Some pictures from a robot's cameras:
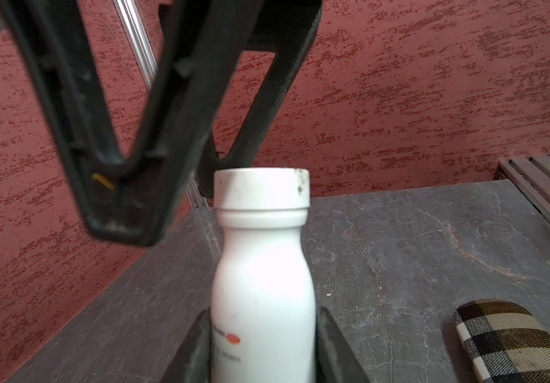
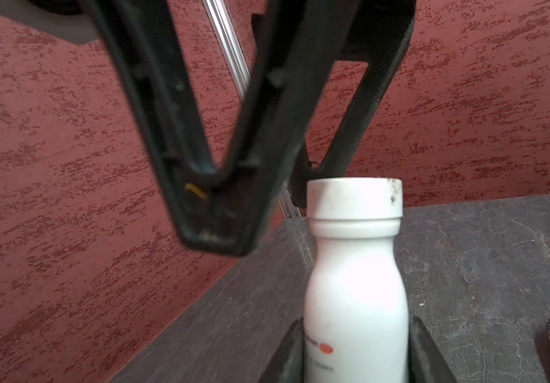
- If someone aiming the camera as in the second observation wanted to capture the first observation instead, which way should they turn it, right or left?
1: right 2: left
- 1
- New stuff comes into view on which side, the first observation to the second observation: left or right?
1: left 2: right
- 1
